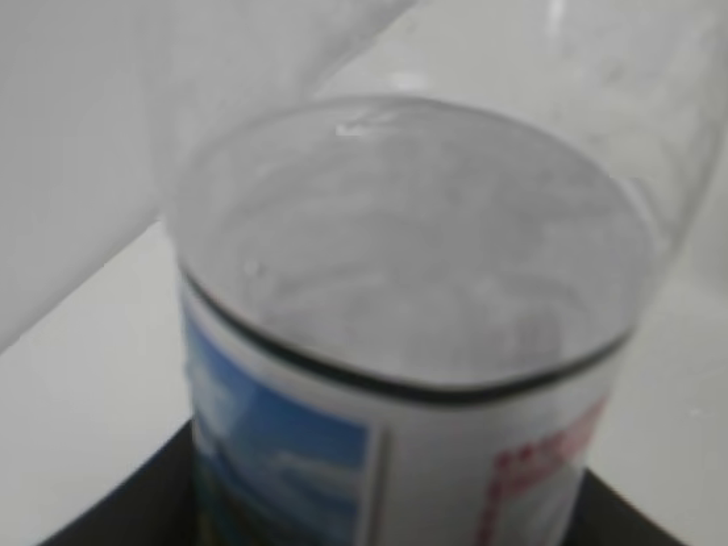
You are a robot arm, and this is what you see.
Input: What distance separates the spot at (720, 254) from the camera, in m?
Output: It's 0.199 metres away.
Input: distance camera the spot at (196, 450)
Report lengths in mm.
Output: That's 97 millimetres.
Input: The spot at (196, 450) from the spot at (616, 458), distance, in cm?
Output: I get 11.5 centimetres.
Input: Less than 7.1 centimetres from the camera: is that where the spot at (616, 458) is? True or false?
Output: False
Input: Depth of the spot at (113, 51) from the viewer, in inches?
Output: Looks like 12.7 inches.
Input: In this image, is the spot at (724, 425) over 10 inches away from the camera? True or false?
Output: False
